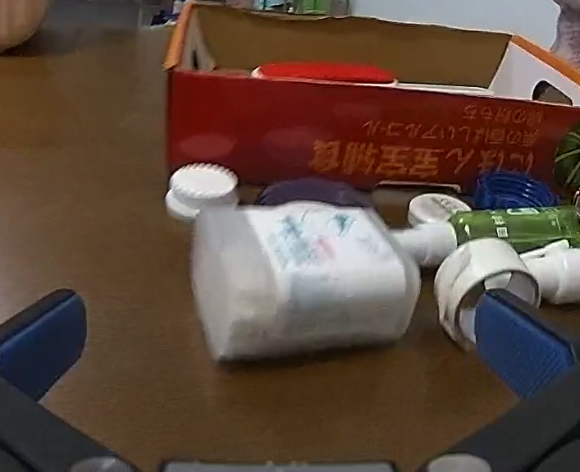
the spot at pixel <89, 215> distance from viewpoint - 333 mm
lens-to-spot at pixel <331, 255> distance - 248 mm
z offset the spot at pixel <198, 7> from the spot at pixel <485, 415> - 297 mm
